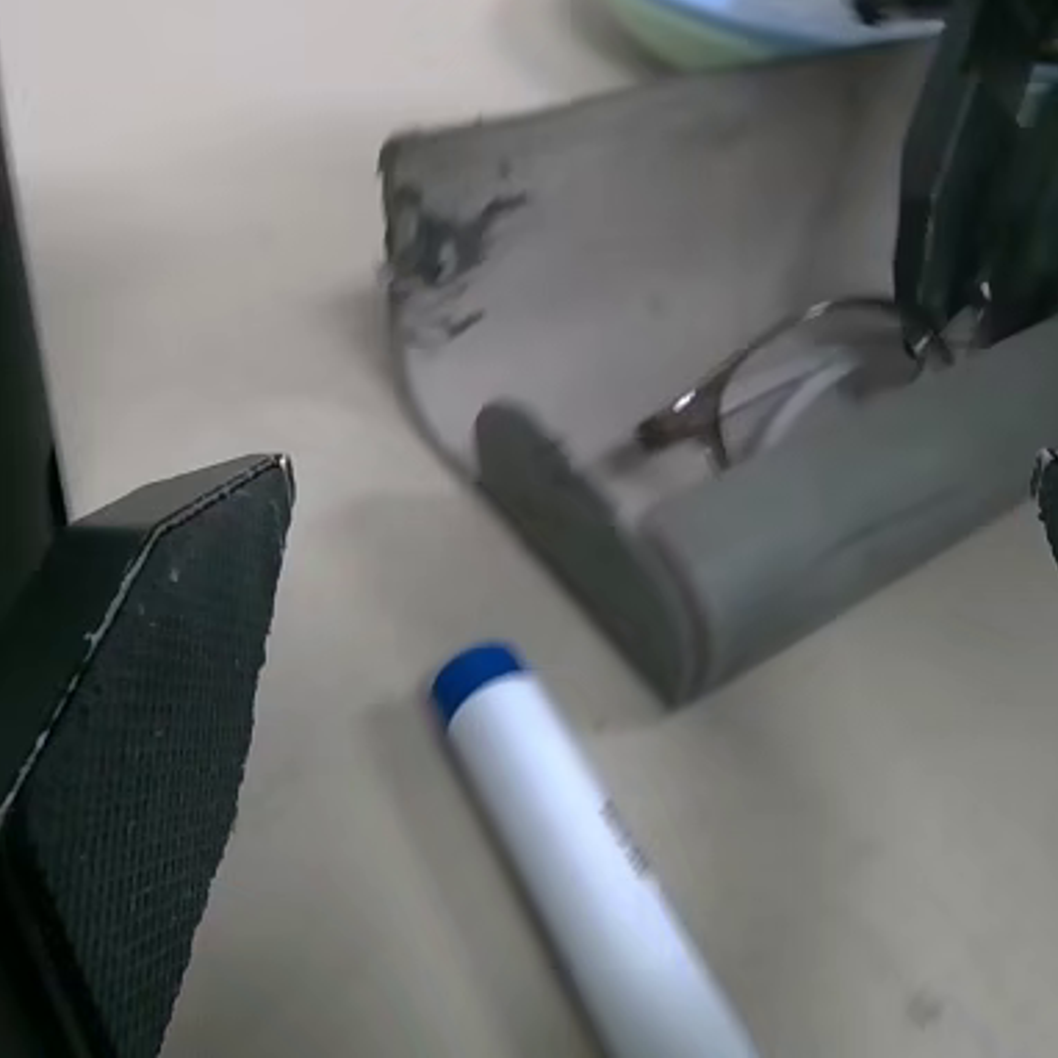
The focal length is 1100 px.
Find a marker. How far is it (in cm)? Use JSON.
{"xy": [655, 1001], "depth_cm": 11.9}
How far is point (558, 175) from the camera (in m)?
0.210
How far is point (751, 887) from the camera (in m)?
0.138
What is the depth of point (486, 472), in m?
0.187
